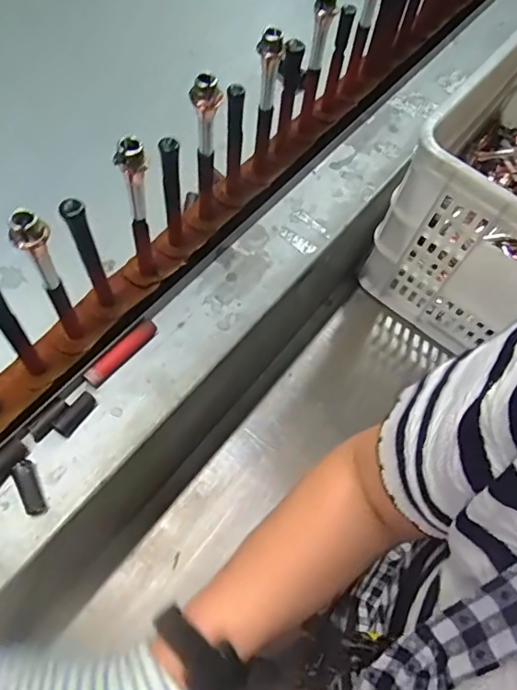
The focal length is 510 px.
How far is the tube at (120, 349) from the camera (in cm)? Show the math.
Edge pixels: (88, 382), (153, 323)
Real size ≈ 9.2 cm
Apparent size = sqrt((153 - 88)^2 + (382 - 323)^2) = 88 px
Distance = focal length * real size / apparent size = 510 * 9.2 / 88 = 53.3 cm
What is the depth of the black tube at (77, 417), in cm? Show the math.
Edge pixels: (91, 394), (57, 433)
Real size ≈ 5.1 cm
Apparent size = sqrt((91 - 57)^2 + (433 - 394)^2) = 52 px
Distance = focal length * real size / apparent size = 510 * 5.1 / 52 = 50.0 cm
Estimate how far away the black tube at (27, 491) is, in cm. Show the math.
Edge pixels: (19, 461), (40, 515)
Real size ≈ 5.3 cm
Apparent size = sqrt((40 - 19)^2 + (515 - 461)^2) = 58 px
Distance = focal length * real size / apparent size = 510 * 5.3 / 58 = 46.6 cm
